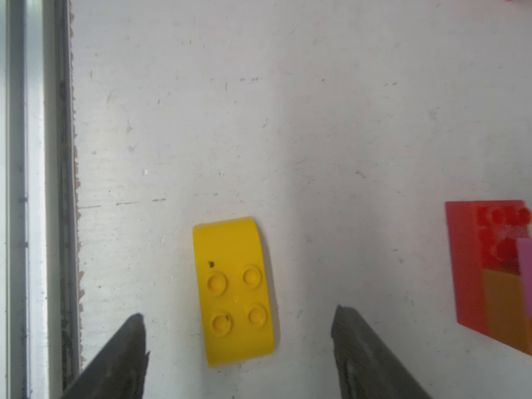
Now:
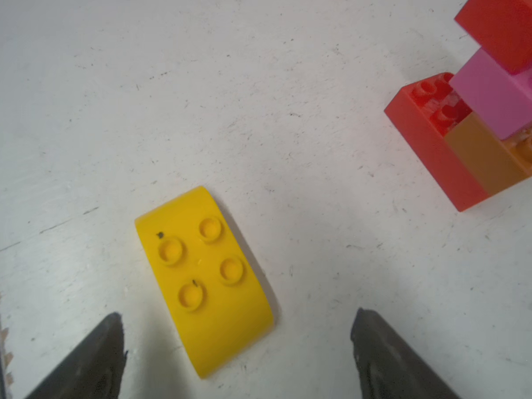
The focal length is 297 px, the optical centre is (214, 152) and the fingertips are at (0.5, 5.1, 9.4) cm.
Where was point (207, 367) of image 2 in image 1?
[215, 361]
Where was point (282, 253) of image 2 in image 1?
[297, 297]
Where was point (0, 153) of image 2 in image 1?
[94, 112]
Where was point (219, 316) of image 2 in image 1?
[237, 342]
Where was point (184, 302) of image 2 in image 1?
[215, 327]
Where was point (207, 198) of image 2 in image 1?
[254, 233]
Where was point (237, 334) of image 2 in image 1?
[244, 355]
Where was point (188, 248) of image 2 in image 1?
[229, 286]
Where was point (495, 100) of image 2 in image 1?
out of view
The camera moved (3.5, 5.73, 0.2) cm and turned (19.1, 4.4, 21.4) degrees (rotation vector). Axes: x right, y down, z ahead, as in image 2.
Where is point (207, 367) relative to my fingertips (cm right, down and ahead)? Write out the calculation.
In image 1: (215, 361)
Lens distortion: small
Without the rotation = (215, 361) rotated by (-19.1, -4.4, -21.4) degrees = (316, 539)
Disparity in y = 539 − 367 = 172 px
Pixels from centre = 539 − 152 = 387 px
Depth = (focal length × move down − pixels from centre × move ahead) ÷ disparity = (297 × 5.73 − 387 × 0.2) ÷ 172 = (1701.81 − 77.4) ÷ 172 = 1624.41 ÷ 172 = 9.4 cm
Right of the camera ≈ -0.2 cm
Down from the camera ≈ 6.4 cm
Offset = (right, down, depth) − fingertips = (-0.2, 6.4, 9.4) − (0.5, 5.1, 9.4) = (-0.7, 1.3, 0.0) cm
Between the fingers? maybe
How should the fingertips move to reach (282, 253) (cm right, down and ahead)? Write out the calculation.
In image 1: (297, 297)
Lens distortion: small
Without the rotation = (297, 297) rotated by (-19.1, -4.4, -21.4) degrees = (367, 390)
Disparity in y = 390 − 253 = 137 px
Pixels from centre = 390 − 152 = 238 px
Depth = (focal length × move down − pixels from centre × move ahead) ÷ disparity = (297 × 5.73 − 238 × 0.2) ÷ 137 = (1701.81 − 47.6) ÷ 137 = 1654.21 ÷ 137 = 12.1 cm
Right of the camera ≈ 2.7 cm
Down from the camera ≈ 3.8 cm
Offset = (right, down, depth) − fingertips = (2.7, 3.8, 12.1) − (0.5, 5.1, 9.4) = (2.2, -1.3, 2.7) cm
Between the fingers? no
